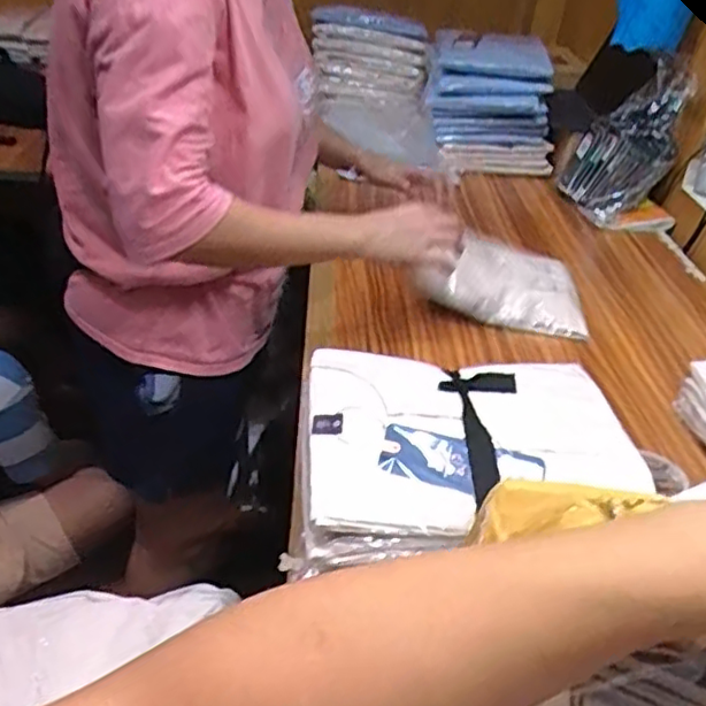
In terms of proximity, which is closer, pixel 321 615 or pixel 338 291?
pixel 321 615

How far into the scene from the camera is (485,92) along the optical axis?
1335 millimetres

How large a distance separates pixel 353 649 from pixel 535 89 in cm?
130.6

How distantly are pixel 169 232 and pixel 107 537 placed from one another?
3.231 feet

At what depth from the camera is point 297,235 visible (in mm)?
775

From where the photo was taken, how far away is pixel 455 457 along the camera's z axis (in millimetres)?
532

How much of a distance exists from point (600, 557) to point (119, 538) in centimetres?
142.4

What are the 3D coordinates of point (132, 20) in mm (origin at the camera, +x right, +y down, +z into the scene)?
(-200, -302, 648)

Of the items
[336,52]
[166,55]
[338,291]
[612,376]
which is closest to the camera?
[166,55]

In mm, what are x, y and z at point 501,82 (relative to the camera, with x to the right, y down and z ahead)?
(278, -505, 1335)

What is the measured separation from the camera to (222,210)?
708 mm

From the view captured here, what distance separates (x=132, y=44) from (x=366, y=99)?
1.048 m

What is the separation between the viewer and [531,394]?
59.1cm

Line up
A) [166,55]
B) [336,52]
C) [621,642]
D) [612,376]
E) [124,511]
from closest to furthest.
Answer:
[621,642], [166,55], [612,376], [124,511], [336,52]

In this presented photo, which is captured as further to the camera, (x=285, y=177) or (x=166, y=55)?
(x=285, y=177)

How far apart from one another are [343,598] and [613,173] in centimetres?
117.9

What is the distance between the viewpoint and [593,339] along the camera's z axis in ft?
3.038

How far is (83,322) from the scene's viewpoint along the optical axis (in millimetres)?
894

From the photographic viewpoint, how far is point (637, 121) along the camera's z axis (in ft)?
4.017

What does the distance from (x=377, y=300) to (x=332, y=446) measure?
1.494 feet

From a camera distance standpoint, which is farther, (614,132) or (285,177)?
(614,132)

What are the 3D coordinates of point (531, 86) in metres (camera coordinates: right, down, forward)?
(0.332, -0.494, 1.328)

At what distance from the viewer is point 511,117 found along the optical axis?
53.92 inches
